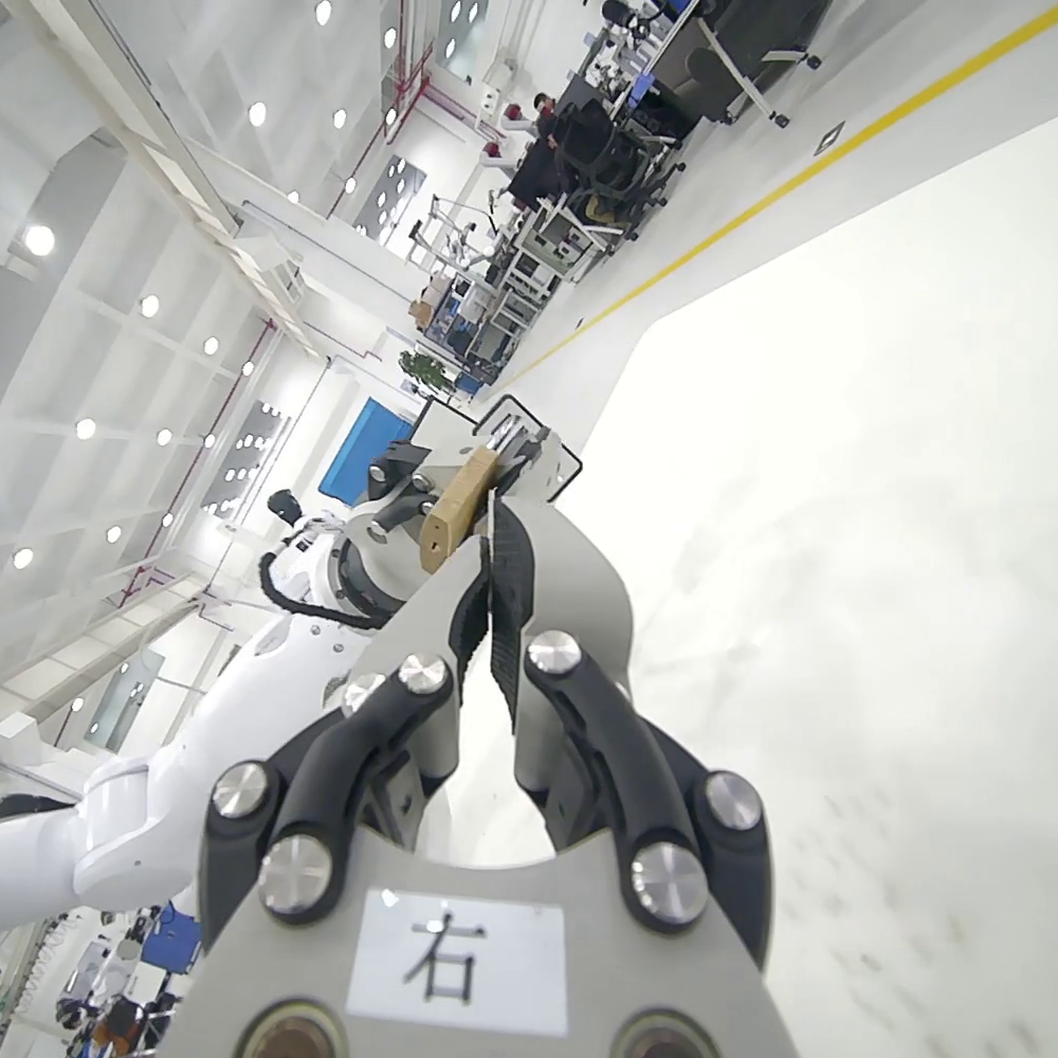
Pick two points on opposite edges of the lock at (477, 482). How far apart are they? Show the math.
Actual span ≈ 5.8 cm
Endpoints: (420, 554), (524, 425)
Span in the image = sqrt((524 - 420)^2 + (554 - 425)^2) = 166 px
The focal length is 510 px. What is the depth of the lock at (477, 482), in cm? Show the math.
Distance = focal length * actual span / span in the image = 510 * 5.8 / 166 = 17.8 cm
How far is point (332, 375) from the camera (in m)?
5.84
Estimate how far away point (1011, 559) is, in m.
0.17
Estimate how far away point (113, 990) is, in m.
3.39
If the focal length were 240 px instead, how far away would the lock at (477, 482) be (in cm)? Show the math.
Distance = focal length * actual span / span in the image = 240 * 5.8 / 166 = 8.4 cm
